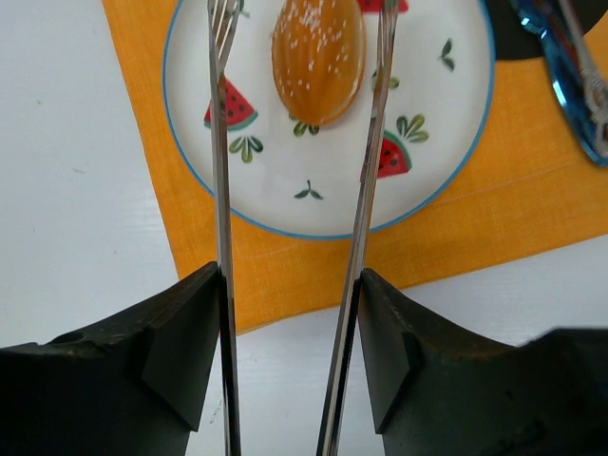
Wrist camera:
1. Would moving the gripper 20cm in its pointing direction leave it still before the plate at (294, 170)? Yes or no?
no
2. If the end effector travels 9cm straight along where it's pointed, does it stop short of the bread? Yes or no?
yes
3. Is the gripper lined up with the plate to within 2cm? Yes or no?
no
